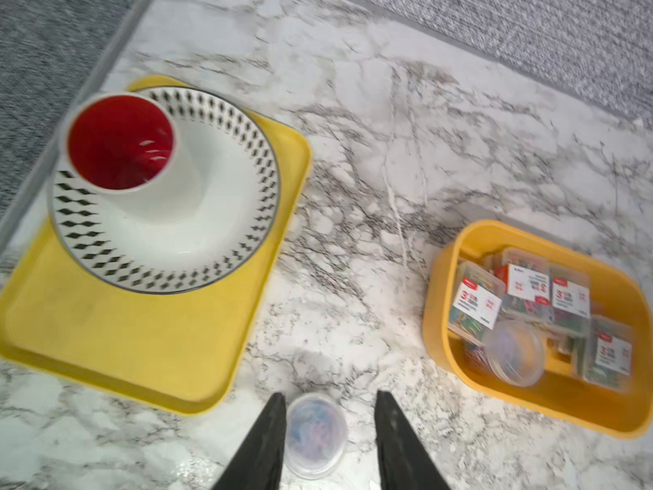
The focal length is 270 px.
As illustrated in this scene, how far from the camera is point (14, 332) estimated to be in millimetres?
244

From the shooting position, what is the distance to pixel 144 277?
0.818ft

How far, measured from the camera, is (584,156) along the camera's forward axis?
1.358ft

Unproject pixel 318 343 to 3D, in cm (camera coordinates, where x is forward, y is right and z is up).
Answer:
(29.0, -0.8, -9.9)

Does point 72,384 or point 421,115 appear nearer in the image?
point 72,384

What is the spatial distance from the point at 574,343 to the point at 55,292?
541 millimetres

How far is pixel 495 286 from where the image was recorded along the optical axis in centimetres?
28.2

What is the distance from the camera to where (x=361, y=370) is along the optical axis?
291mm

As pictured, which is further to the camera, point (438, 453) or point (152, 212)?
point (438, 453)

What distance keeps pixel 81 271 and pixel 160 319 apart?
0.086 m

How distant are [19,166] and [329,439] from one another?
17.00 inches

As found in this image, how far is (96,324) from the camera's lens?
0.842 feet

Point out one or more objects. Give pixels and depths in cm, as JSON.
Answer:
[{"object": "flat yellow tray", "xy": [117, 339], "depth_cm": 25.7}, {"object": "loose tub", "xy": [315, 435], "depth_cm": 22.6}, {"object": "patterned white bowl", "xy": [202, 220], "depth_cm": 28.8}, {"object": "red-lined cup", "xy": [119, 142], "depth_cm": 24.4}]

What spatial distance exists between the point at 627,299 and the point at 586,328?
66mm

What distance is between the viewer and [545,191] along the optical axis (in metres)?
0.387

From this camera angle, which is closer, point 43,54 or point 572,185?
point 43,54

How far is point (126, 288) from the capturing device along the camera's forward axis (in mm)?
233

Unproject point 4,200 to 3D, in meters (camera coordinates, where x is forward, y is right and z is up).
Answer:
(0.307, -0.359, 0.046)
